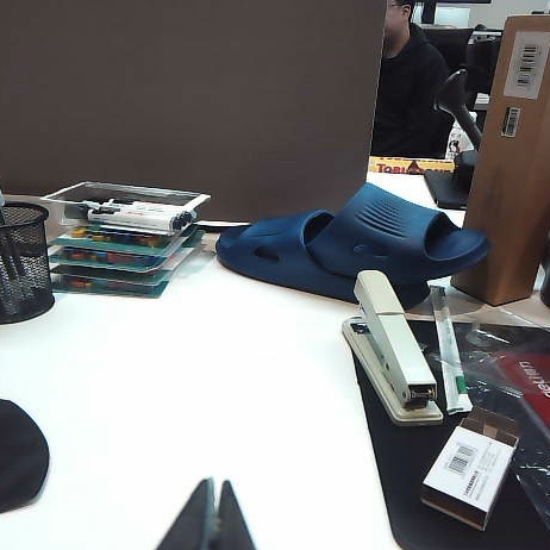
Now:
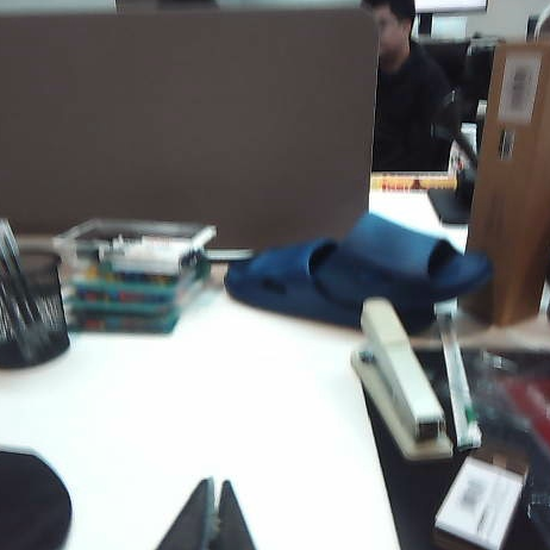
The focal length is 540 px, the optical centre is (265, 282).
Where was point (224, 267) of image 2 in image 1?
[216, 234]
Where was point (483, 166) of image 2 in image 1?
[486, 141]
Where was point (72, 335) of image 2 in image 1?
[56, 293]
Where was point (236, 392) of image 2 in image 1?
[224, 354]
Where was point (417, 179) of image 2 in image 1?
[414, 160]
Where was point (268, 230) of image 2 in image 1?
[262, 201]
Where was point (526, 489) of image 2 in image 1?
[517, 454]
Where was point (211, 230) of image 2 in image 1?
[204, 194]
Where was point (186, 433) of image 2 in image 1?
[171, 391]
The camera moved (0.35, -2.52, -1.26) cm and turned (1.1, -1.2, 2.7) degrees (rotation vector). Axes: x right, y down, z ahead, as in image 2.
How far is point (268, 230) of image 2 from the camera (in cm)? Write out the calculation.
Same point in image 1: (262, 201)
Lens distortion: small
With the camera's turn undone = (262, 201) rotated by (-1.1, 1.2, -2.7) degrees = (270, 212)
Parallax in y = 212 - 230 = -18 px
Pixels from centre = 212 - 282 = -70 px
Depth = (focal length * move down - pixels from centre * move ahead) / parallax = (540 * (-2.52) - (-70) * (-1.26)) / (-18) = (-1360.8 - 88.2) / (-18) = -1449 / (-18) = 80.5 cm
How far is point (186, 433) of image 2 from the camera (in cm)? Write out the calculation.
Same point in image 1: (171, 391)
Lens distortion: small
With the camera's turn undone = (171, 391) rotated by (-1.1, 1.2, -2.7) degrees = (188, 406)
Parallax in y = 406 - 433 = -27 px
Pixels from centre = 406 - 282 = 124 px
Depth = (focal length * move down - pixels from centre * move ahead) / parallax = (540 * (-2.52) - 124 * (-1.26)) / (-27) = (-1360.8 - (-156.24)) / (-27) = -1204.56 / (-27) = 44.6 cm
